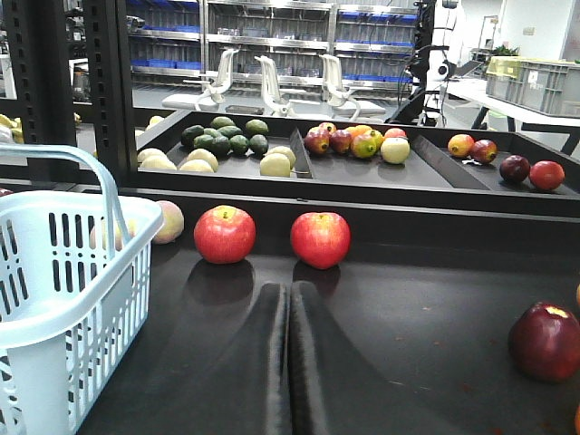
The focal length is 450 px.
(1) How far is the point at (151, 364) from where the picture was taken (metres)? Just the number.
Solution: 0.504
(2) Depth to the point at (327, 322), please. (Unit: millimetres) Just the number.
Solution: 97
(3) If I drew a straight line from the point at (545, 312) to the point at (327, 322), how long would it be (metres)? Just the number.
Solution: 0.503
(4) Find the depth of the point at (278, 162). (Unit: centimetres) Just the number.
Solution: 105.6
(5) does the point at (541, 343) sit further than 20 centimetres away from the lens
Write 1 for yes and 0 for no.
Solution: 1
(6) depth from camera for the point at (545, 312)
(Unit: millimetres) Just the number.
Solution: 504
